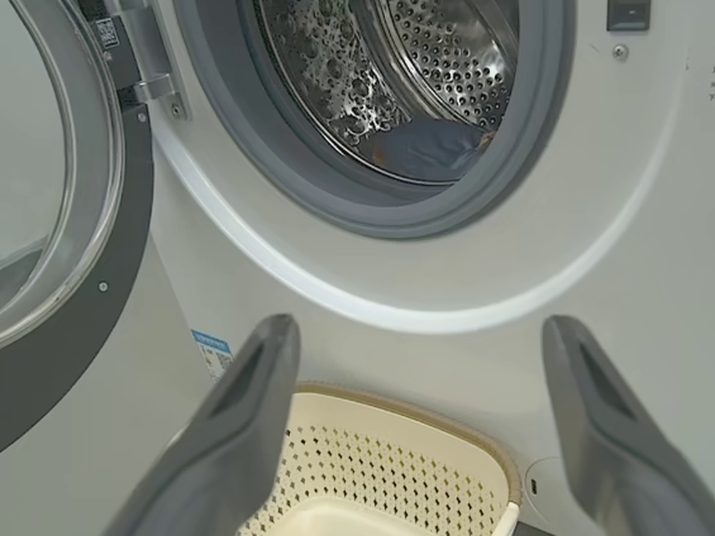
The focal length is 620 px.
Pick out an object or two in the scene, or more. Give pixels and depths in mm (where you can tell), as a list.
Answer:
- grey gasket [397, 207]: 464 mm
- shiny steel drum [448, 27]
- clothes [423, 153]

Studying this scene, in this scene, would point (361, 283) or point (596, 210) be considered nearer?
point (596, 210)

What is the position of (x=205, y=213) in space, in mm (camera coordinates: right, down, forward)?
(-135, -47, 570)

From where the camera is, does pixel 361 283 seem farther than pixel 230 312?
No

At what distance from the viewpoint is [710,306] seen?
34.5 cm

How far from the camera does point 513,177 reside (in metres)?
0.40

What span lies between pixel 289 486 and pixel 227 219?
0.852 ft

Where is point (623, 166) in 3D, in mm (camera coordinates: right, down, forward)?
(151, -58, 352)

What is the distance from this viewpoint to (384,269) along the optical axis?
494 mm

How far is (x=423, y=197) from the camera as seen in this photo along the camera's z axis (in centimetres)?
46.0

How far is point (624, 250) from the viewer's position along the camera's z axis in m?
0.36

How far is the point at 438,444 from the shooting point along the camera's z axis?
0.49 metres

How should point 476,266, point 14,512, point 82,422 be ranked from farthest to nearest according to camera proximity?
point 82,422 > point 14,512 > point 476,266

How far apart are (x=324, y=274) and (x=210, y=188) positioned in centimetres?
13.4

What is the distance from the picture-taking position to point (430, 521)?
521mm

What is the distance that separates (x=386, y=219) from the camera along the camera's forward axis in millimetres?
472

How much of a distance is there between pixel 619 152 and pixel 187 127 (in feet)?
1.19

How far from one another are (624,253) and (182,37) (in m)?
0.37
